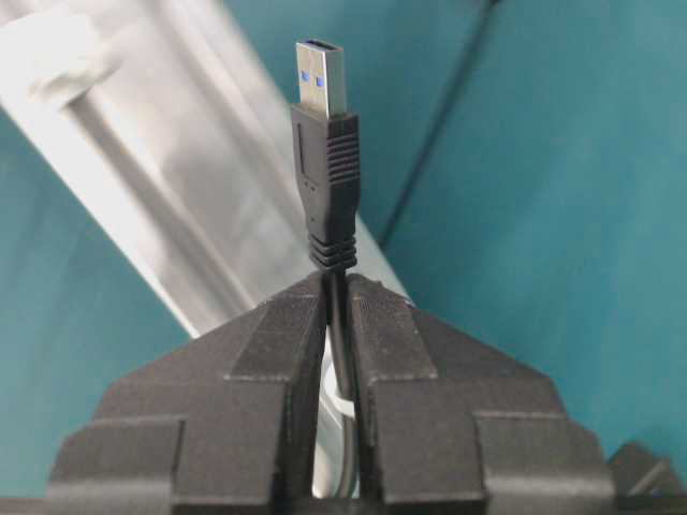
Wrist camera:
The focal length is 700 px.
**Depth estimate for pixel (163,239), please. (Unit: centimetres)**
approximately 20.0cm

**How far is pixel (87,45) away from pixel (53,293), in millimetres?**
approximately 77mm

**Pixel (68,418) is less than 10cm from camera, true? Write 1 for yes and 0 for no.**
0

